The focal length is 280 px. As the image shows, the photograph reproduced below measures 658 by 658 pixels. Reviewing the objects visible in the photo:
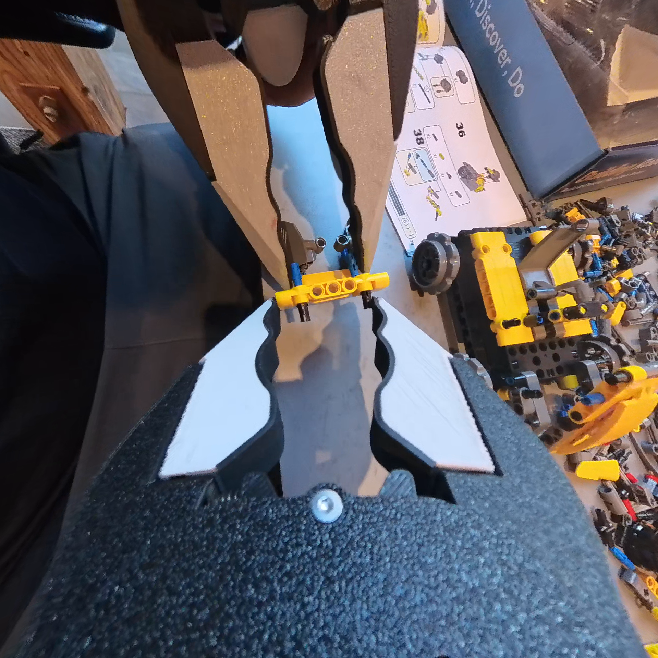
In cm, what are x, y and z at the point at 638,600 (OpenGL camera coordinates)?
(21.0, -18.4, -18.7)

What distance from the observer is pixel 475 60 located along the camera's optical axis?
0.839 ft

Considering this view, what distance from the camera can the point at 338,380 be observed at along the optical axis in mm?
175

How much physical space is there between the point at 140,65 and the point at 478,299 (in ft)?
0.647

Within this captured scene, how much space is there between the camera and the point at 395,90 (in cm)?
10.8

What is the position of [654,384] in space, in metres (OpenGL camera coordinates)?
(0.155, -0.026, -0.131)

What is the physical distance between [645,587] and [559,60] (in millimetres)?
371

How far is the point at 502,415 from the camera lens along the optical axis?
7.5 cm

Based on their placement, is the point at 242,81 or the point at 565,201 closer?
the point at 242,81

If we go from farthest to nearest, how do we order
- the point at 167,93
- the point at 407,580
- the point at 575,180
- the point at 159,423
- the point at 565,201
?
the point at 565,201 > the point at 575,180 > the point at 167,93 > the point at 159,423 > the point at 407,580

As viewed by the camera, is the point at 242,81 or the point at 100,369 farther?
the point at 100,369

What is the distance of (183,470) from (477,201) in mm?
269

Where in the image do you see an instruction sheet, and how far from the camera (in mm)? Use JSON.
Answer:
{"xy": [445, 160], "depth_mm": 230}

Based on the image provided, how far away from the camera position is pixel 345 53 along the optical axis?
0.326 ft

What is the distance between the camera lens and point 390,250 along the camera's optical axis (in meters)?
0.203

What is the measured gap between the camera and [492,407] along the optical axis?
0.077 metres

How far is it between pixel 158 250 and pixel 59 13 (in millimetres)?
162

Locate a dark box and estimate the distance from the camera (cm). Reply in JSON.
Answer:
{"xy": [527, 107], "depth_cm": 22.7}

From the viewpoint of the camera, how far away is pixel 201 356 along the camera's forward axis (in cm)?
24.0
